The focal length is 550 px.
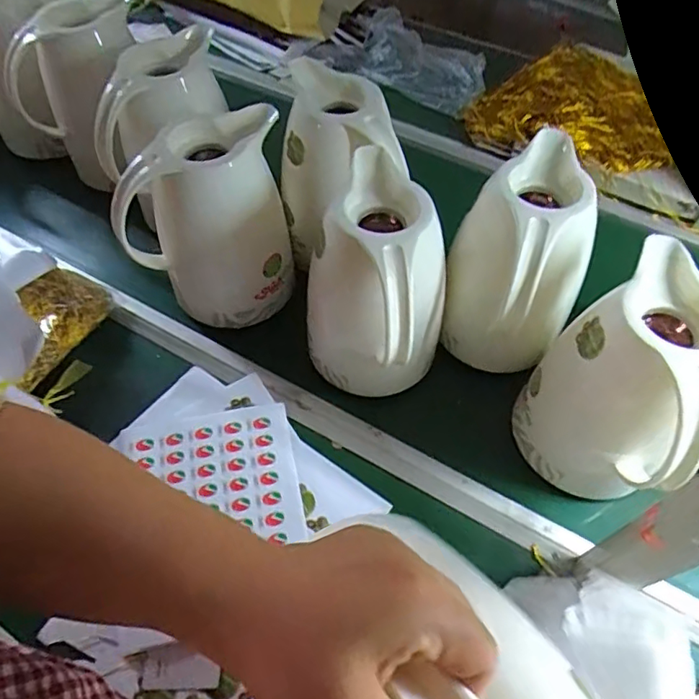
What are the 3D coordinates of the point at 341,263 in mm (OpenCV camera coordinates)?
(-8, -86, 549)

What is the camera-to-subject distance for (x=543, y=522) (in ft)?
1.920

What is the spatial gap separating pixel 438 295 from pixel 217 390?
287 millimetres

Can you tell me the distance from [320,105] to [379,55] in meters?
0.533

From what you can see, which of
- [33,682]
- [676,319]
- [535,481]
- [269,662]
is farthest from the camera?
[535,481]

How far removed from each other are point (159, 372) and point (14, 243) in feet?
0.792

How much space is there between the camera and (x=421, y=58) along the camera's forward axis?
1034 millimetres

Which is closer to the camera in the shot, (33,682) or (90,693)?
(33,682)

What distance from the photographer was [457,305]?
631 millimetres

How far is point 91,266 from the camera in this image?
87.3cm

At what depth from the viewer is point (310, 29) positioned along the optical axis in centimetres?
110.2

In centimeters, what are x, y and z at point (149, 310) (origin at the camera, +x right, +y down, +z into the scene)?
(-26.9, -5.3, 73.6)

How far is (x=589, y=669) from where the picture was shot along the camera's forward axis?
0.458 metres

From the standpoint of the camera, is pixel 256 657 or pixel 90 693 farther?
pixel 90 693

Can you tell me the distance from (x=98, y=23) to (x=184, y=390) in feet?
1.656

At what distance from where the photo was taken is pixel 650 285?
19.09 inches

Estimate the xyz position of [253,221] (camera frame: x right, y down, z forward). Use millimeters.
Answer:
(-111, -147, 629)

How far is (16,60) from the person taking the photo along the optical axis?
0.732 m

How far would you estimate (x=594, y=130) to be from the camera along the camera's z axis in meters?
0.863

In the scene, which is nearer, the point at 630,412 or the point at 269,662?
the point at 269,662

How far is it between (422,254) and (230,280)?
274mm

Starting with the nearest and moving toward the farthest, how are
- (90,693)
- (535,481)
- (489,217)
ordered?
(90,693) < (489,217) < (535,481)

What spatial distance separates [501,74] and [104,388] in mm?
912
